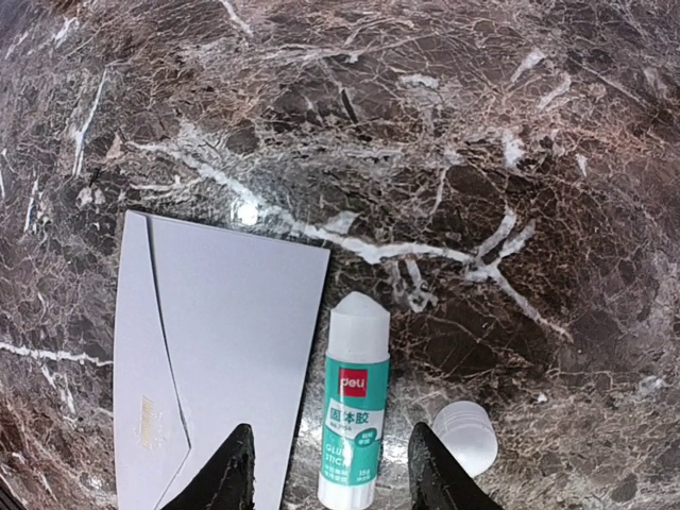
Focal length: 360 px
Q: For this image, determine the depth of the uncapped glue stick near 355,414.
A: About 4.7 in
Q: distance from the uncapped glue stick near 355,414 to pixel 101,336?
A: About 6.0 in
Q: Say the depth of pixel 512,336.
A: About 5.0 in
Q: distance pixel 419,222 and pixel 508,444
A: About 3.9 in
